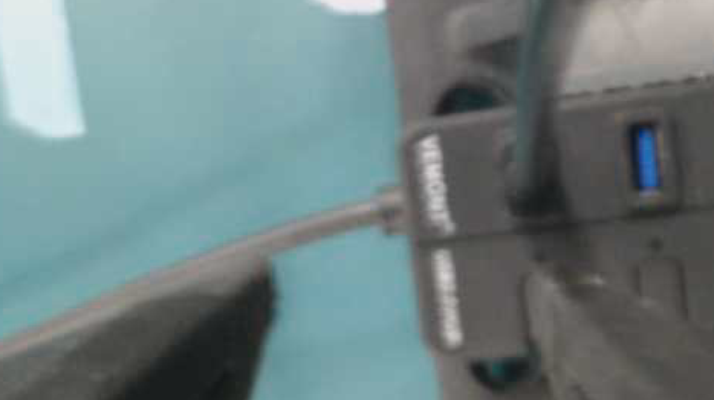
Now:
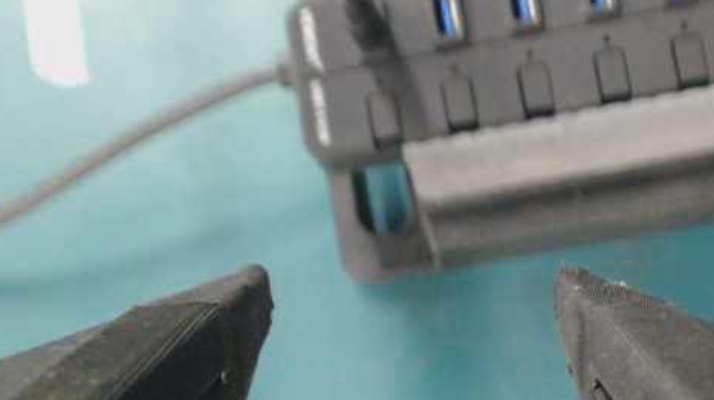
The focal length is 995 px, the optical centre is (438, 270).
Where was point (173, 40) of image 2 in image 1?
[208, 85]
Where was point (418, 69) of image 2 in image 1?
[600, 243]
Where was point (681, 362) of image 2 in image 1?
on the gripper
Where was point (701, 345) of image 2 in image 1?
on the gripper
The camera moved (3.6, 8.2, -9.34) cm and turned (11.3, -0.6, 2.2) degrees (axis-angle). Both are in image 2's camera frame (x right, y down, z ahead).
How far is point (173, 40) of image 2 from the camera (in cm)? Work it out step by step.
Same point in image 1: (208, 85)
Lens distortion: small
Without the rotation = (208, 85) rotated by (-11.3, 0.6, -2.2) degrees = (219, 292)
Parallax in y = 292 - 40 = 252 px
Pixels from centre = 292 - 270 = 22 px
Depth = (focal length * move down - pixels from centre * move ahead) / parallax = (995 * 8.2 - 22 * (-9.34)) / 252 = (8159 - (-205.48)) / 252 = 8364.48 / 252 = 33.2 cm
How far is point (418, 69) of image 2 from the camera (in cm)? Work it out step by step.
Same point in image 1: (600, 243)
Lens distortion: small
Without the rotation = (600, 243) rotated by (-11.3, 0.6, -2.2) degrees = (616, 434)
Parallax in y = 434 - 69 = 365 px
Pixels from centre = 434 - 270 = 164 px
Depth = (focal length * move down - pixels from centre * move ahead) / parallax = (995 * 8.2 - 164 * (-9.34)) / 365 = (8159 - (-1531.76)) / 365 = 9690.76 / 365 = 26.6 cm
